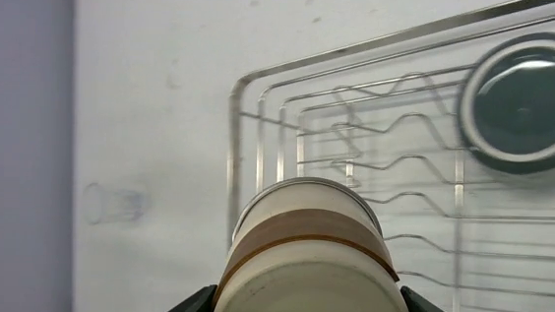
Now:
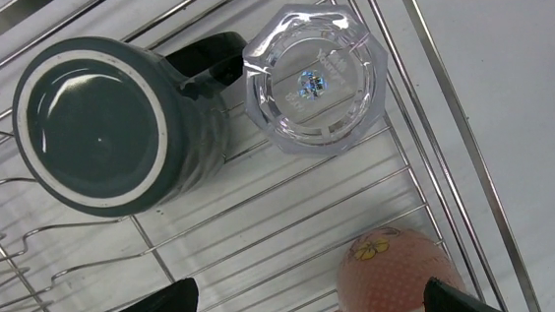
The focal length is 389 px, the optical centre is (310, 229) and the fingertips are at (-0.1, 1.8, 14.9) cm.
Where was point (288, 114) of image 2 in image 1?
out of view
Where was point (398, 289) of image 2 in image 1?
out of view
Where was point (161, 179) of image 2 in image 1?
[554, 156]
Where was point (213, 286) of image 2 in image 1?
[477, 276]
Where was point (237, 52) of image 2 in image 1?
out of view
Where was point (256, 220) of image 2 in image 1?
[554, 242]
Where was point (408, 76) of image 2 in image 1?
out of view
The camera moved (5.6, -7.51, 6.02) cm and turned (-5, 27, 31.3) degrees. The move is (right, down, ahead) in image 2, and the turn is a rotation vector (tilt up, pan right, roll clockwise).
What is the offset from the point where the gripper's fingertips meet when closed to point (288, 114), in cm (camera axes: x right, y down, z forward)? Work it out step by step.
Same point in image 1: out of view, so can't triangulate
Estimated depth ≈ 17.5 cm
Right of the camera = (x − centre x) × depth ÷ focal length = (288 − 310) × 17.5 ÷ 389 = -1.0 cm
Down from the camera = (y − centre y) × depth ÷ focal length = (114 − 229) × 17.5 ÷ 389 = -5.2 cm
From the fingertips = (right, down, depth) − fingertips = (-1.0, -5.2, 17.5) − (-0.1, 1.8, 14.9) = (-0.9, -7.0, 2.6) cm
If I closed now, would that point be between the fingertips? no
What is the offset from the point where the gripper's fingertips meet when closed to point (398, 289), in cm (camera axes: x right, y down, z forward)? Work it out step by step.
Same point in image 1: out of view, so can't triangulate
Estimated depth ≈ 19.6 cm
Right of the camera = (x − centre x) × depth ÷ focal length = (398 − 310) × 19.6 ÷ 389 = 4.4 cm
Down from the camera = (y − centre y) × depth ÷ focal length = (289 − 229) × 19.6 ÷ 389 = 3.0 cm
From the fingertips = (right, down, depth) − fingertips = (4.4, 3.0, 19.6) − (-0.1, 1.8, 14.9) = (4.5, 1.2, 4.7) cm
If I closed now, would that point be between the fingertips? no
